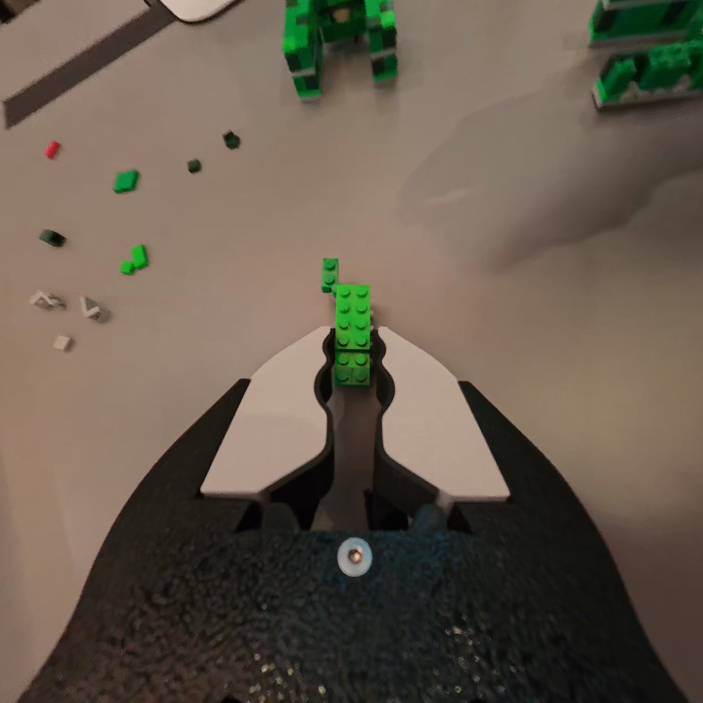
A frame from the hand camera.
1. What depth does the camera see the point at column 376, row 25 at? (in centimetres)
17.2 cm
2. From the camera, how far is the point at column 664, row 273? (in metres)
0.137 m
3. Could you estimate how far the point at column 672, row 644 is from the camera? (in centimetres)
10.2 cm
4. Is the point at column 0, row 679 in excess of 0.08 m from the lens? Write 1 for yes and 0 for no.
1
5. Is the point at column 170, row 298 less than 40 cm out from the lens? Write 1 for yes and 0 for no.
1
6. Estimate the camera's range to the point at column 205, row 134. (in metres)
0.220 m
